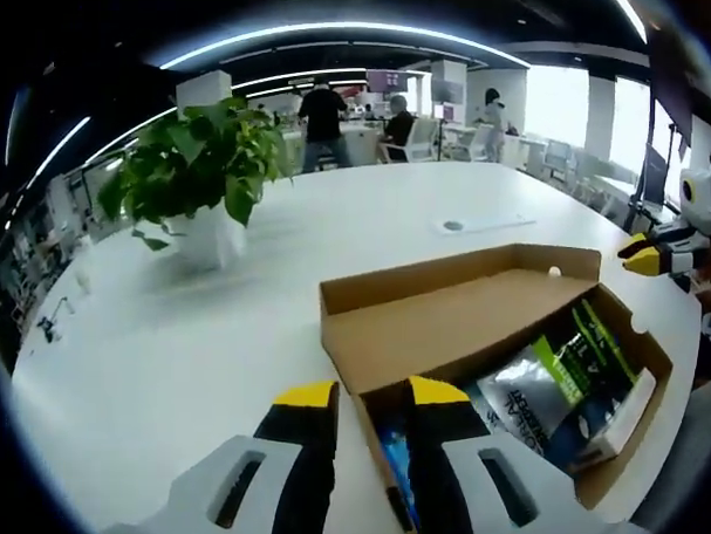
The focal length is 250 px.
The range from the camera to the white table located at (164, 331) is 293 millimeters.
The range from the camera to point (537, 90) is 3145 millimeters.
The range from the camera to point (549, 207) is 571 millimeters.
The range from the camera to point (219, 189) is 333 millimeters.
The range from the camera to point (467, 81) is 4717 millimeters.
The range from the camera to point (288, 262) is 416 millimeters.
The range from the camera to point (382, 306) is 282 millimeters.
The range from the camera to point (528, 439) is 116 millimeters.
